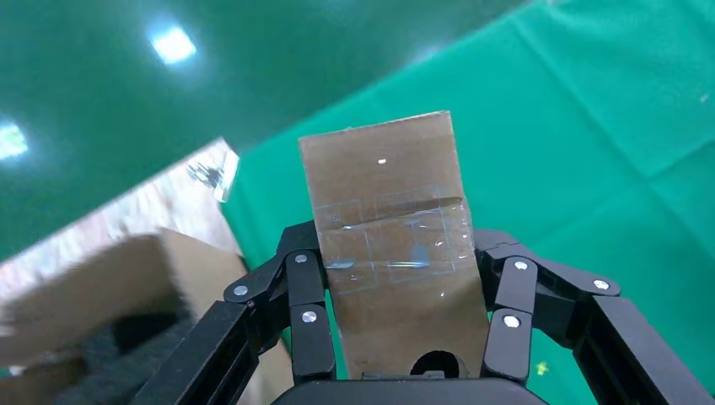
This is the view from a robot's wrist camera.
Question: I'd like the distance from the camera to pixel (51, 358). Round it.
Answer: Around 39 cm.

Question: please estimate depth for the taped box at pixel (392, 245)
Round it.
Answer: It's about 12 cm away.

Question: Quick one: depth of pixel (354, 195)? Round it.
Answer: The camera is 12 cm from pixel (354, 195).

